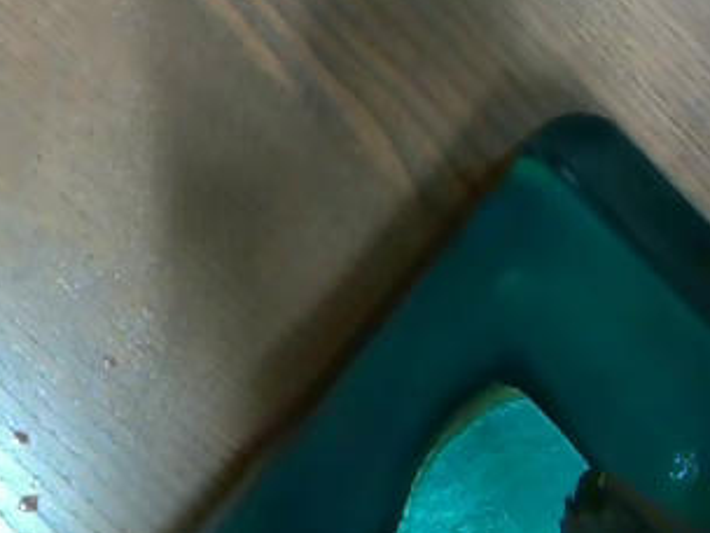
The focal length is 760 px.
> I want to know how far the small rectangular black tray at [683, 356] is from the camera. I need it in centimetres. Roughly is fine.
approximately 32 cm
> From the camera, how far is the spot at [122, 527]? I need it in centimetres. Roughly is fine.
approximately 25 cm
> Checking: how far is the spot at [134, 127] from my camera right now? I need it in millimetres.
approximately 259 mm
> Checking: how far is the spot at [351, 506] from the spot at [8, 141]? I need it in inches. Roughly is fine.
approximately 7 in
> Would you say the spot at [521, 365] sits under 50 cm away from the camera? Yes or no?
yes
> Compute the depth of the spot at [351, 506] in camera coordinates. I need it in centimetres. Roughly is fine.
approximately 27 cm
